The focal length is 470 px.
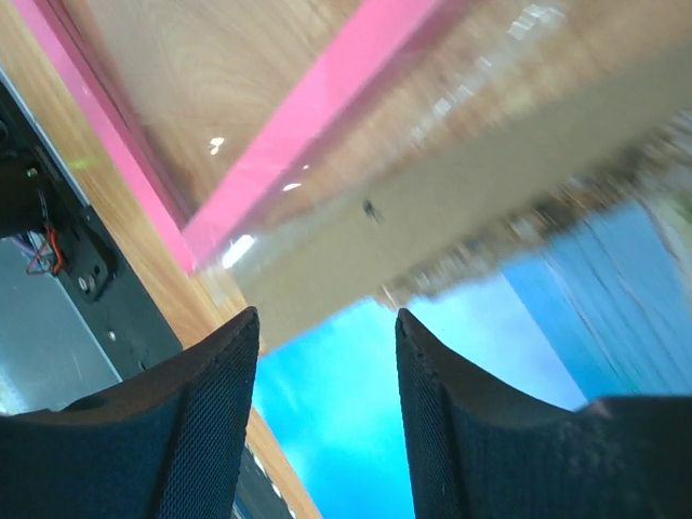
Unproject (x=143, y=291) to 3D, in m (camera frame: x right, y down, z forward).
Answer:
(-0.152, 0.024, 0.348)

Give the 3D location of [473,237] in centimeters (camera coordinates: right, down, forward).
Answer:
(4.9, -0.9, 17.9)

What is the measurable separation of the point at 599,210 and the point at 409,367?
8.8cm

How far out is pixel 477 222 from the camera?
17.5cm

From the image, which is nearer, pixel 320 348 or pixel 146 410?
pixel 146 410

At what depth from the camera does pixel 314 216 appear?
0.727ft

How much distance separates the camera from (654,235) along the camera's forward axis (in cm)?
14.3

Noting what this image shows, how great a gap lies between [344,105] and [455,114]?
42 mm

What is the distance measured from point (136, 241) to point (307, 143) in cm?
19.8

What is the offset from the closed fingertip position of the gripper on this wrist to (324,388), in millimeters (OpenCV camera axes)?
(-5, 53, 110)

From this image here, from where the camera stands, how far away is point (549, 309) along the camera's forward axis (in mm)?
170

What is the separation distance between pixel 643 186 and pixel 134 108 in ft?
0.89

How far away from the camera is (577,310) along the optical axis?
0.16 m

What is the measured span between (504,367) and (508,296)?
32 millimetres

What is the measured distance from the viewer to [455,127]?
172 millimetres

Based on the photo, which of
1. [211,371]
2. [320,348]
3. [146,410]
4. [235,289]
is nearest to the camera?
[146,410]

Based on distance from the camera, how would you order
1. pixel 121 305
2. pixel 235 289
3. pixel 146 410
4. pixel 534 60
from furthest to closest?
1. pixel 121 305
2. pixel 235 289
3. pixel 534 60
4. pixel 146 410

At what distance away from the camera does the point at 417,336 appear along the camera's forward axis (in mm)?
117

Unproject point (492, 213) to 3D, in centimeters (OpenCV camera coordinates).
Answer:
(5.4, -1.7, 17.1)

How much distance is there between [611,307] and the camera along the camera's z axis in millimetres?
158

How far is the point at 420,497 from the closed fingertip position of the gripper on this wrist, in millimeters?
65

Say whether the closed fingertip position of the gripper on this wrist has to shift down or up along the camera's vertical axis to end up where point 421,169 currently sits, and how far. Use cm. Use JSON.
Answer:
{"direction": "up", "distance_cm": 5.4}

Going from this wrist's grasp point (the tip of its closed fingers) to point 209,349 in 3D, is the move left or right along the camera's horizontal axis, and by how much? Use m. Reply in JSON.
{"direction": "left", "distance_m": 0.025}

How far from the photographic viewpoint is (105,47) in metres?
0.28

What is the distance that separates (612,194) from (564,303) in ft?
0.14

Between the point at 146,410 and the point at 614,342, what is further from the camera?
the point at 614,342

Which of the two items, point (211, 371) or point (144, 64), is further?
point (144, 64)
